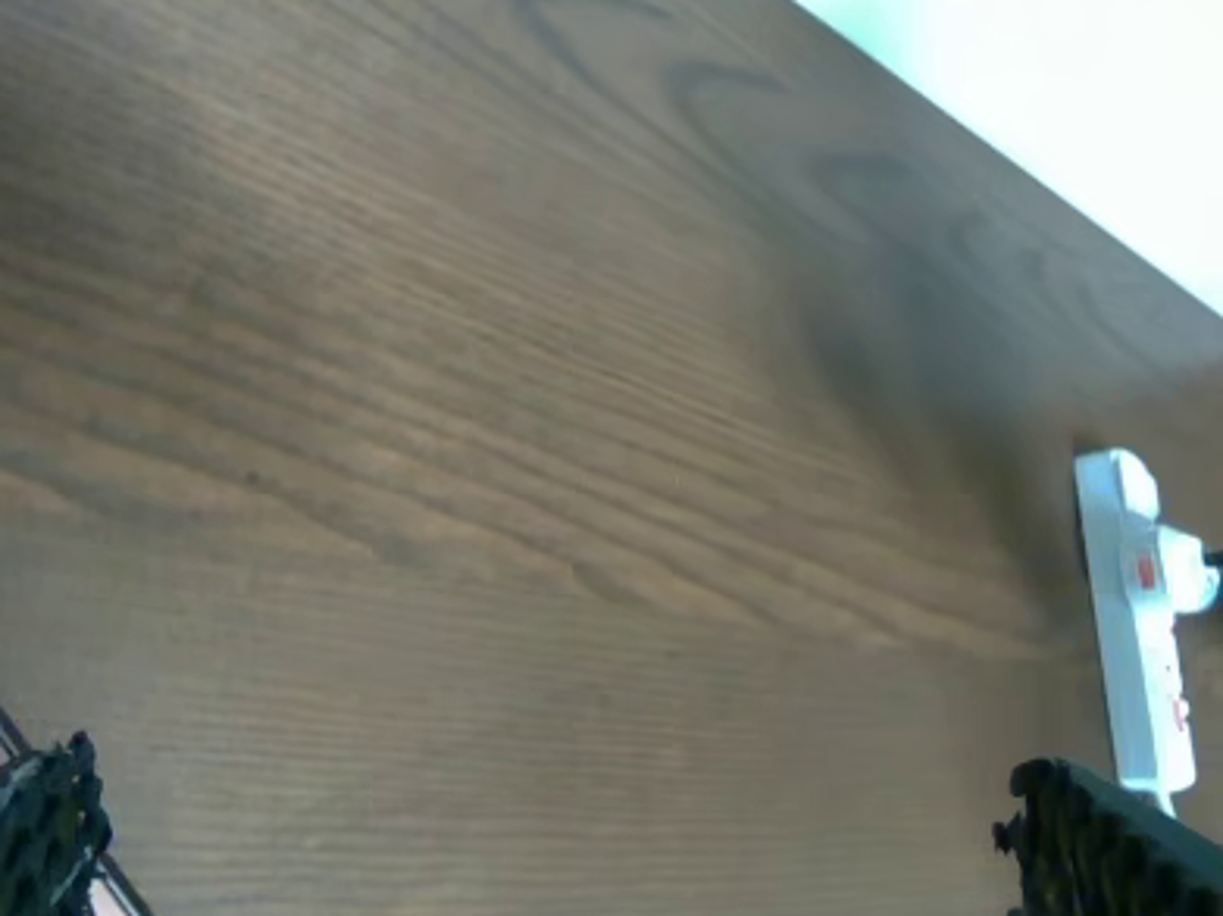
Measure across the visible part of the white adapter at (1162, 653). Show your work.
True size ≈ 20.2 cm
Edge pixels: (1137, 459), (1181, 790)
Size in the image = √((1181 − 1137)² + (790 − 459)²) = 334 px
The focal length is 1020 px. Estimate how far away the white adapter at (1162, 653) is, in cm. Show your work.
Depth = focal length × true size / size in the image = 1020 × 20.2 / 334 = 61.7 cm
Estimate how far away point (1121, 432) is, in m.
0.720
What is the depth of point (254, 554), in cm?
29.2
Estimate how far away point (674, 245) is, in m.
0.445
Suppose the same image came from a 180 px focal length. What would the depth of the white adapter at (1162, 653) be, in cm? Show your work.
Depth = focal length × true size / size in the image = 180 × 20.2 / 334 = 10.9 cm
